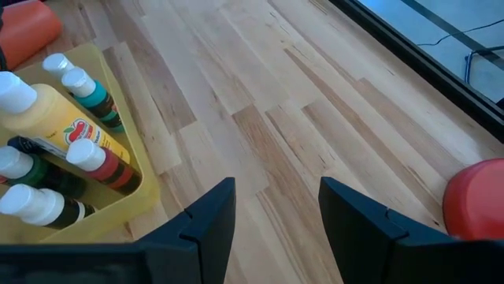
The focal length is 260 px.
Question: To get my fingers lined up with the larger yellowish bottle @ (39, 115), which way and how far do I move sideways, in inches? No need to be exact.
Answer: Left by 8 in

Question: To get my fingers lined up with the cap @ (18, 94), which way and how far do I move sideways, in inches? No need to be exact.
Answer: Left by 8 in

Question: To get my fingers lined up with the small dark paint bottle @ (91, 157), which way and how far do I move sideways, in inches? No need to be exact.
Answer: Left by 7 in

